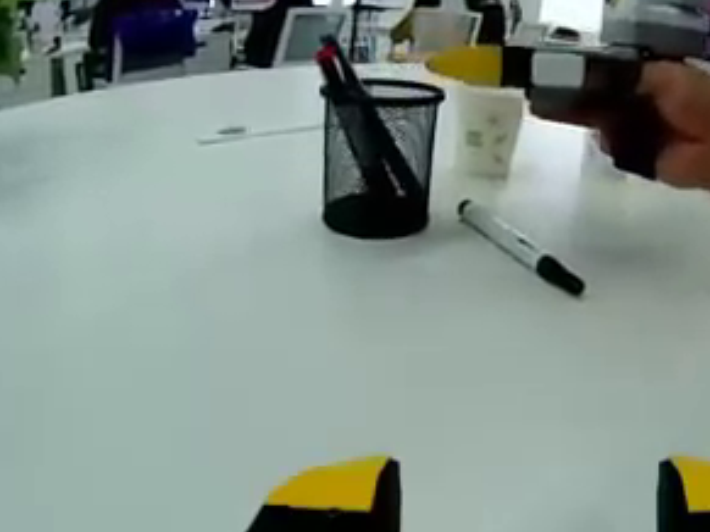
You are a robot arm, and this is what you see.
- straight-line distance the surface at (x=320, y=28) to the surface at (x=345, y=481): 295.1 centimeters
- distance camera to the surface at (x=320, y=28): 271.3 centimeters
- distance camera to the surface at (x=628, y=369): 22.7 centimeters
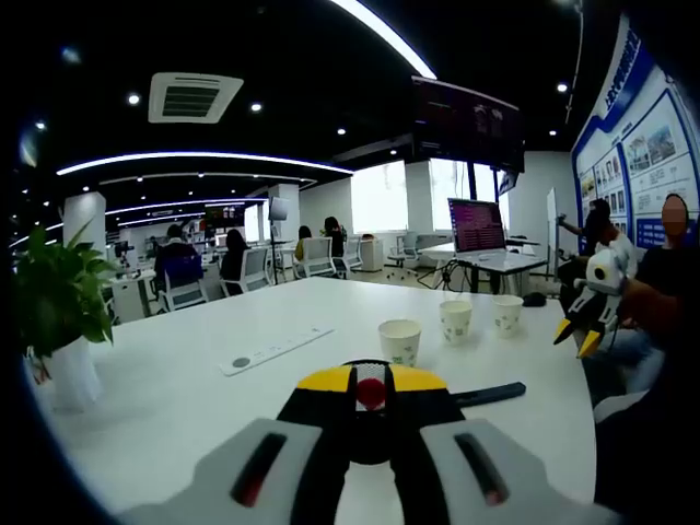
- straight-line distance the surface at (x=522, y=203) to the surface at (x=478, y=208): 367.7 centimeters
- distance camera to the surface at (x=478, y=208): 90.5 centimeters
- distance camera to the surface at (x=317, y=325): 60.4 centimeters
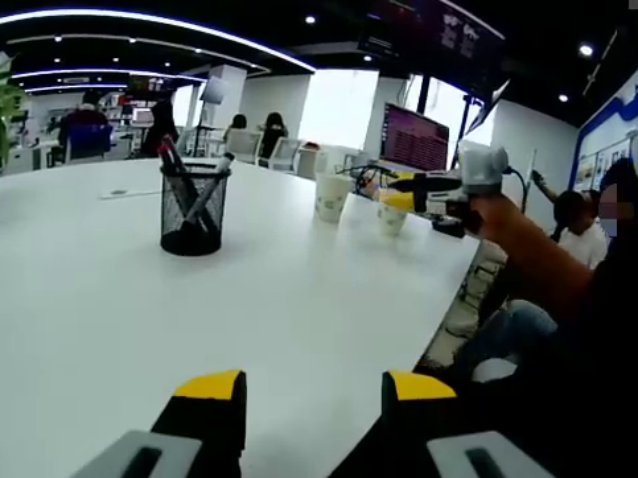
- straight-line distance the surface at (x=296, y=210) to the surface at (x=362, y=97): 504.5 centimeters
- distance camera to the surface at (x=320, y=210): 54.2 centimeters
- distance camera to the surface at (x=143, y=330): 17.6 centimeters
